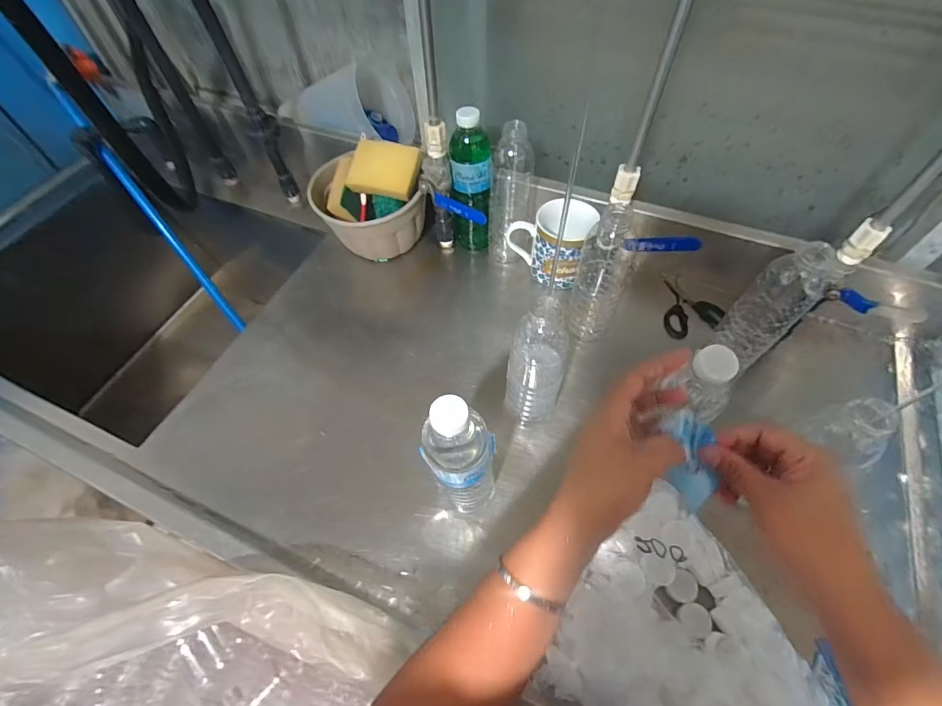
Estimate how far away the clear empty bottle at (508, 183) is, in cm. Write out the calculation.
Opposite edges: (518, 119), (504, 264)
True size ≈ 20.9 cm
Apparent size = sqrt((518 - 504)^2 + (264 - 119)^2) = 146 px
Focal length ≈ 440 px
Distance = focal length * true size / apparent size = 440 * 20.9 / 146 = 63.0 cm
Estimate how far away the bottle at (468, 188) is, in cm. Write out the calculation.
Opposite edges: (471, 106), (471, 251)
True size ≈ 21.3 cm
Apparent size = 251 - 106 = 145 px
Distance = focal length * true size / apparent size = 440 * 21.3 / 145 = 64.6 cm
